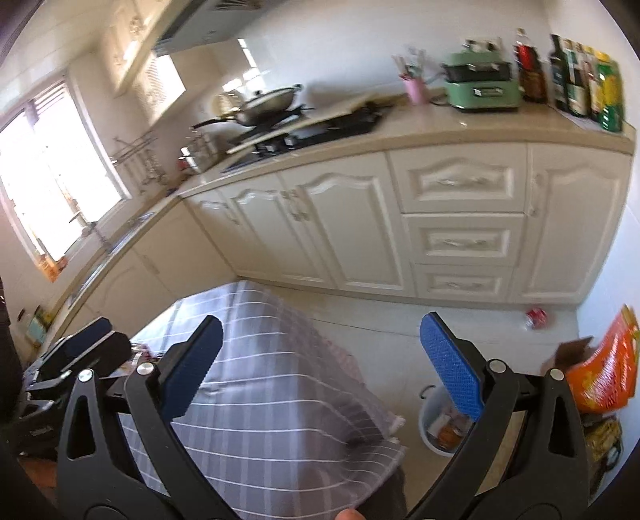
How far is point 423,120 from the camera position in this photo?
2.088 feet

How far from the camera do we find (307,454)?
0.642ft

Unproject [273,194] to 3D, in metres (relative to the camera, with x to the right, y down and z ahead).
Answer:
(-0.196, -0.213, 0.968)

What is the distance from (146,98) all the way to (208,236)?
1173 mm

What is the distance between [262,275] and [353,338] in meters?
0.729

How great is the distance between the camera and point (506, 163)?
48.5cm

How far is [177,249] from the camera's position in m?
1.300

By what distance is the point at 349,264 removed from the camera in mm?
1076

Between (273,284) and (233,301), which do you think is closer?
(233,301)

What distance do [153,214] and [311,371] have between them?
1363 millimetres

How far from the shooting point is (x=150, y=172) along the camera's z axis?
156.4 centimetres

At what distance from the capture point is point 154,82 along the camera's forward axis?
108.4cm

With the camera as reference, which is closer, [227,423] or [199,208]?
[227,423]

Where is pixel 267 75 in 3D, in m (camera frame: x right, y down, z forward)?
(-0.316, -0.989, 1.150)

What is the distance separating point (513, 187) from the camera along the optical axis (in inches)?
20.33

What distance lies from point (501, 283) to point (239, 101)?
1.735m

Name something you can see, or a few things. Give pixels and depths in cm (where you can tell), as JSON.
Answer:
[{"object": "bin", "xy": [425, 420], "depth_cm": 53.1}, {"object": "orange bag", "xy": [600, 376]}]

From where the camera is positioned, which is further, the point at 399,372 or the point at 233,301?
the point at 399,372
